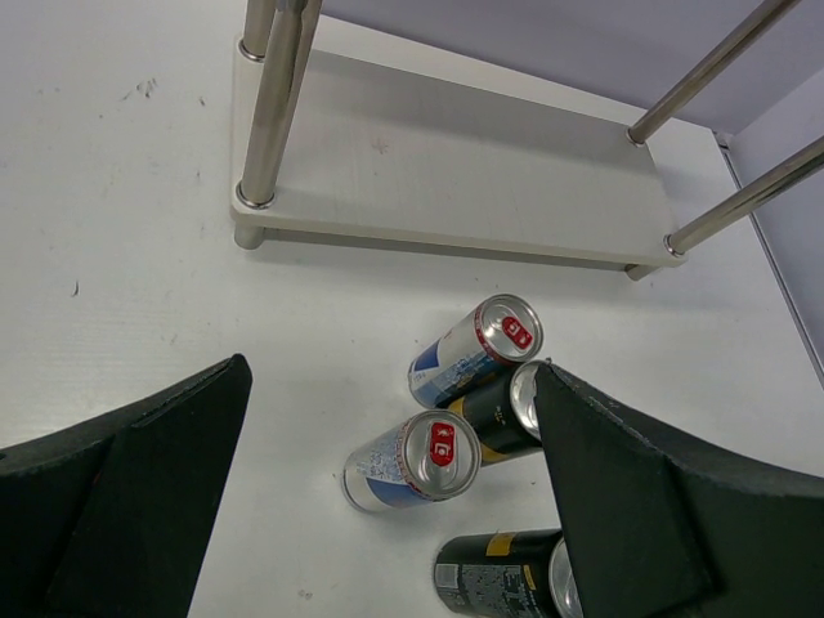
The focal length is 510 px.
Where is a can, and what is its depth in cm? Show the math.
Location: (438, 456)
Opposite edges: (392, 430), (428, 501)
Size in the image = √((428 - 392)² + (501 - 430)²) = 80 px
Physical size ≈ 4.6 cm
Depth = focal length · physical size / size in the image = 510 · 4.6 / 80 = 29.3 cm
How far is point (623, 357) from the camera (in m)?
0.565
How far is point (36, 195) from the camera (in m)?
0.394
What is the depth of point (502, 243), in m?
0.479
